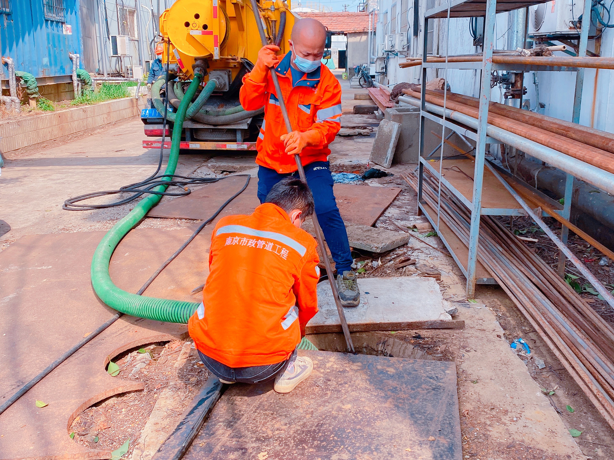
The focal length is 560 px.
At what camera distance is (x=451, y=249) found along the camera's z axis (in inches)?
163

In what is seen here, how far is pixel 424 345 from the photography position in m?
3.16

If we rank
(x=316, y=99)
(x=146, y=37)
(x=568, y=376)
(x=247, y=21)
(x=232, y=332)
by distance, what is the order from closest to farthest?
1. (x=232, y=332)
2. (x=568, y=376)
3. (x=316, y=99)
4. (x=247, y=21)
5. (x=146, y=37)

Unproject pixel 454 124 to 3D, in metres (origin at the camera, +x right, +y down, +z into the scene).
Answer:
(1.12, -0.80, 4.25)

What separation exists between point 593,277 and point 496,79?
158 inches

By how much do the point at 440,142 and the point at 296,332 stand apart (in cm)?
477

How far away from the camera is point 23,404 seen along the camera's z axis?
267cm

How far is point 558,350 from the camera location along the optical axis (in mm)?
2775

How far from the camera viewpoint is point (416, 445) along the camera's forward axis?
87.7 inches

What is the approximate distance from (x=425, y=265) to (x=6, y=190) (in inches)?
203

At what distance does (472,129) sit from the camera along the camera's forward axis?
404 cm

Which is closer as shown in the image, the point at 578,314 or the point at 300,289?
the point at 300,289

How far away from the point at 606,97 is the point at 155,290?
3.62 meters

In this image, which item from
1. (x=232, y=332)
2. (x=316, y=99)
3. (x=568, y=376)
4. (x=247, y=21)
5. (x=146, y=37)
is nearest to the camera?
(x=232, y=332)

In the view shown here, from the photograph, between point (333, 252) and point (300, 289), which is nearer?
point (300, 289)

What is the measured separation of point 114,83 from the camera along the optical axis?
15.3m

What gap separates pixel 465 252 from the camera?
4.12 meters

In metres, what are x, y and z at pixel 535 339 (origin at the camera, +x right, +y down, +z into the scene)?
(1.28, 0.61, 3.16)

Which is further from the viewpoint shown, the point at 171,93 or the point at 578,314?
the point at 171,93

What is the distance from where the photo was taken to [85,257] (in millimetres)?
4481

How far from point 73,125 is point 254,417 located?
408 inches

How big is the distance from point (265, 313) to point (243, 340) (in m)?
0.14

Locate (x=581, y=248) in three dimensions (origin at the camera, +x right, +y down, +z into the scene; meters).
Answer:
(2.14, 0.14, 4.39)
